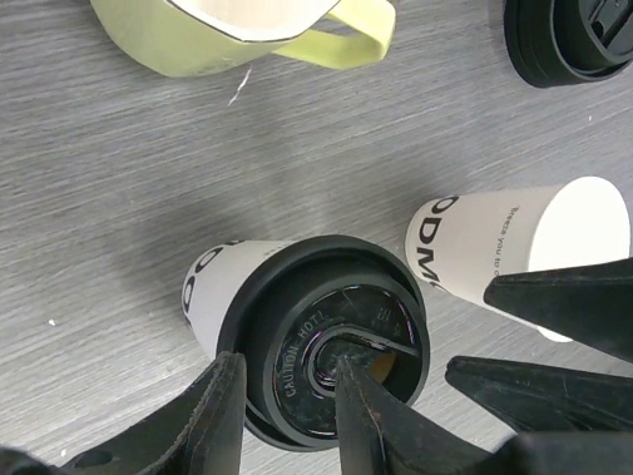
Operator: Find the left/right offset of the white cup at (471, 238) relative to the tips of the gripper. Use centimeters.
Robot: Right 10 cm
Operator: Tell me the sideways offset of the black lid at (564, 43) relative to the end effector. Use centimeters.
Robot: Right 18 cm
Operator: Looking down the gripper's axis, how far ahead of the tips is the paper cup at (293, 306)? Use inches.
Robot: Around 1 in
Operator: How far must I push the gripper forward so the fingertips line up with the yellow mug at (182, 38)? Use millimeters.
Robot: Around 93 mm
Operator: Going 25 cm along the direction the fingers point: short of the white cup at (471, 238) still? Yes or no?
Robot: No
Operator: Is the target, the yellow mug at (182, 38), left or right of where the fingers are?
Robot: Left
